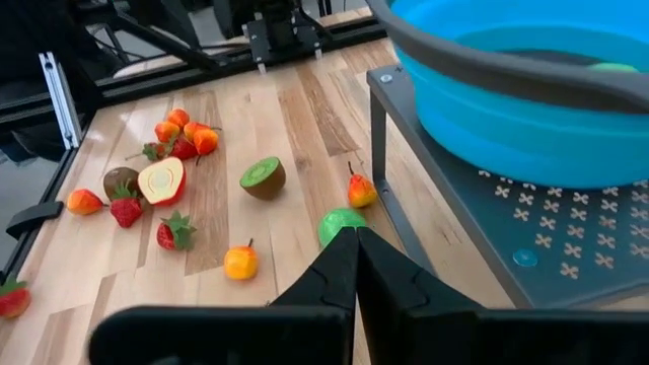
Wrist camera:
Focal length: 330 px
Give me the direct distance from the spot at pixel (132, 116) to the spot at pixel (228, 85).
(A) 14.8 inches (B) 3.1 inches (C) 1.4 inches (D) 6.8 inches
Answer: D
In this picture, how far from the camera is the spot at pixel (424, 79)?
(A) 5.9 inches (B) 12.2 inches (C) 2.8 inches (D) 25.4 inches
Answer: A
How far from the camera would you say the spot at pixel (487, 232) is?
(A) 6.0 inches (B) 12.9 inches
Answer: A
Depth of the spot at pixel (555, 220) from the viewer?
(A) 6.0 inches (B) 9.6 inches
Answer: A
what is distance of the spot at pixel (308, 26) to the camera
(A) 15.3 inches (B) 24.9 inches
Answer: B
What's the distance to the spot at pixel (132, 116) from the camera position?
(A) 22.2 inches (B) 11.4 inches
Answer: A
